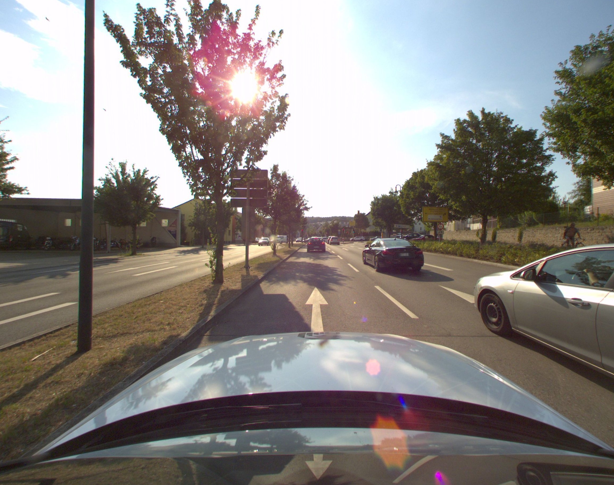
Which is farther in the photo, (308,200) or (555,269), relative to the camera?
(308,200)

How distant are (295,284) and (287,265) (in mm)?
5453

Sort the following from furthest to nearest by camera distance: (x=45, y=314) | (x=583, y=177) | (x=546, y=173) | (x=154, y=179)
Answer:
(x=154, y=179), (x=546, y=173), (x=583, y=177), (x=45, y=314)

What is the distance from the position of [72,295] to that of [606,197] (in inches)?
1308

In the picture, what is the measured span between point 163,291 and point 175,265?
8506 millimetres

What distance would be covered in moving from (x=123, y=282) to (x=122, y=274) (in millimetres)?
2661

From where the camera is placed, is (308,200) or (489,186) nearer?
(489,186)

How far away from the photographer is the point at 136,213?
2189cm

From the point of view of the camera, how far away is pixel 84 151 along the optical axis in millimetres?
3352

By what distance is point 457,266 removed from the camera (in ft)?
37.7

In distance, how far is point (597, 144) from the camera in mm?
6396

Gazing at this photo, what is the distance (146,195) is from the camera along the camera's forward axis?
71.4 feet

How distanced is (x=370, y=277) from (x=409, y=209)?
18321 millimetres

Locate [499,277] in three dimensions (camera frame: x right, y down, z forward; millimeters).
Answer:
(2959, 525, 3896)

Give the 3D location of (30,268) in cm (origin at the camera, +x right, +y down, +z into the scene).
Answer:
(-1434, 131, 1396)

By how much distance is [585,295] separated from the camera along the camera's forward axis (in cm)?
247

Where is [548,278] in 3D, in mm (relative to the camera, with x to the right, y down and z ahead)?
(2872, 421, 3000)

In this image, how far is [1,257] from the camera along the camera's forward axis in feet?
64.5

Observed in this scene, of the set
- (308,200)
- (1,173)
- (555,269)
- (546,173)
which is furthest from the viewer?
(308,200)

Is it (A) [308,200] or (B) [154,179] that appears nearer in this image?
(B) [154,179]

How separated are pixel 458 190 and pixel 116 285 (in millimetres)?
17729

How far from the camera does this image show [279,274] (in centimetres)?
1041

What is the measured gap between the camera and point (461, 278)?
28.1 feet
